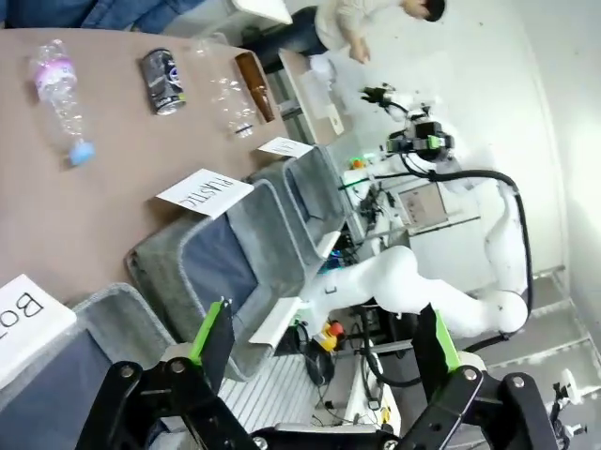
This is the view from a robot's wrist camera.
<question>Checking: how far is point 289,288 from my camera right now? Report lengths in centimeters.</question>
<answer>About 64.6 centimeters</answer>
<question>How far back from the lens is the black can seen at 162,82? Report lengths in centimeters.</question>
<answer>About 49.0 centimeters</answer>
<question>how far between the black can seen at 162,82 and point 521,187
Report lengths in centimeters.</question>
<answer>About 342.2 centimeters</answer>
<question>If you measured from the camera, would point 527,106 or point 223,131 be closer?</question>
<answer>Point 223,131</answer>
